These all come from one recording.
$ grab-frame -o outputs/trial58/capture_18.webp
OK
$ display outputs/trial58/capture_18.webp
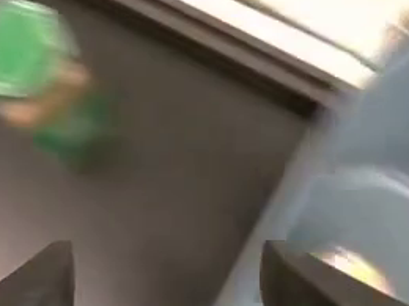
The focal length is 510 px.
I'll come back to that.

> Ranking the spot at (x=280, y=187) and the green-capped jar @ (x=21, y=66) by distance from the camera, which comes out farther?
The spot at (x=280, y=187), by depth.
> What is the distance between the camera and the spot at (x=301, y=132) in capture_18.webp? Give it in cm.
Close to 32.4 centimetres.
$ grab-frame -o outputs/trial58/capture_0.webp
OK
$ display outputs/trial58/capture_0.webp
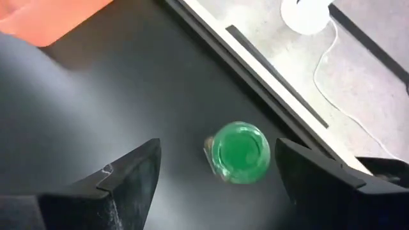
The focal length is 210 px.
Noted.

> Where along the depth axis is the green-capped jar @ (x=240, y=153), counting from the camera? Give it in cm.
It's about 16.1 centimetres away.
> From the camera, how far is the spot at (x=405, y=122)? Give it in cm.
I'd say 117.2 centimetres.
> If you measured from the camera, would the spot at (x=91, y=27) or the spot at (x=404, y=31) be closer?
It's the spot at (x=91, y=27).
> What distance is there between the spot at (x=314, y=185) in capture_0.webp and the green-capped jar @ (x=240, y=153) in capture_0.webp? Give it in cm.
Close to 8.5 centimetres.
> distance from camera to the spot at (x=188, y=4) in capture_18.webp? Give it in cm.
Approximately 32.6 centimetres.
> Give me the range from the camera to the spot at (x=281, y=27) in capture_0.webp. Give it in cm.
123.6 centimetres from the camera.
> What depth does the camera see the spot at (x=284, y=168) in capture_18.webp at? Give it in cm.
31.7 centimetres.
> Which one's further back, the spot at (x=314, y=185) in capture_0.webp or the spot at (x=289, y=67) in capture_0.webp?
Probably the spot at (x=289, y=67) in capture_0.webp.
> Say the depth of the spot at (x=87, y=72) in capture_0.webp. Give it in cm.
I'd say 27.7 centimetres.
